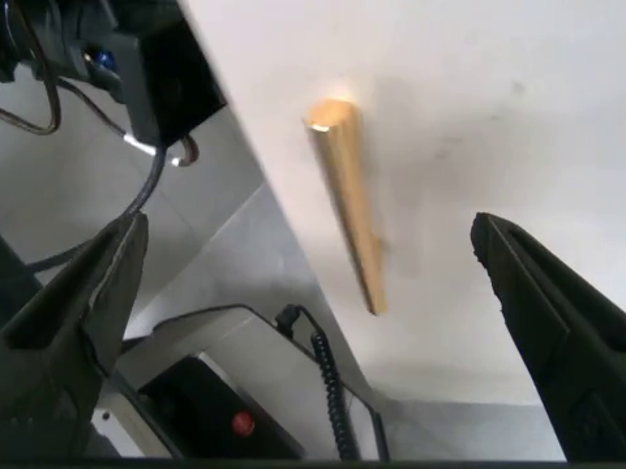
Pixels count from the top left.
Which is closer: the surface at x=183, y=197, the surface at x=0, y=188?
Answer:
the surface at x=0, y=188
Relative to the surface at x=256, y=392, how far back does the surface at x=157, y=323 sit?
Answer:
about 11.7 centimeters
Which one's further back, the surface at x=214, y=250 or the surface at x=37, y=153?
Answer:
the surface at x=214, y=250
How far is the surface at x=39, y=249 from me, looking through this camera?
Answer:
about 68.5 centimeters
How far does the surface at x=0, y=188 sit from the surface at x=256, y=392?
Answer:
about 53.4 centimeters
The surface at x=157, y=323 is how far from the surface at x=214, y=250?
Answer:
about 19.9 centimeters
